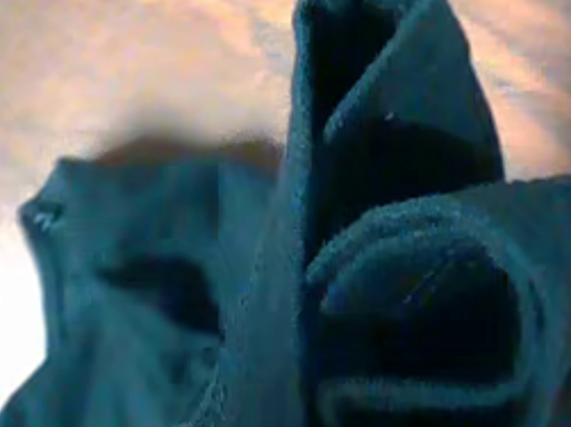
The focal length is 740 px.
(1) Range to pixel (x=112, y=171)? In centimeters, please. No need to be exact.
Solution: Roughly 25 cm
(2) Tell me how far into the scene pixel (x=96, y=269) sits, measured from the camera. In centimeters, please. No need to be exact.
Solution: Roughly 25 cm
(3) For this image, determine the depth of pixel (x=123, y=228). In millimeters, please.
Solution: Roughly 251 mm
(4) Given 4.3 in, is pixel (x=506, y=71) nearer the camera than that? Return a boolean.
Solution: False
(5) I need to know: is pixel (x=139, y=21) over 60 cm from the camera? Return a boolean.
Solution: False
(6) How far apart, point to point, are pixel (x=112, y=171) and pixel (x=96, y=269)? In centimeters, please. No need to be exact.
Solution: Roughly 3 cm
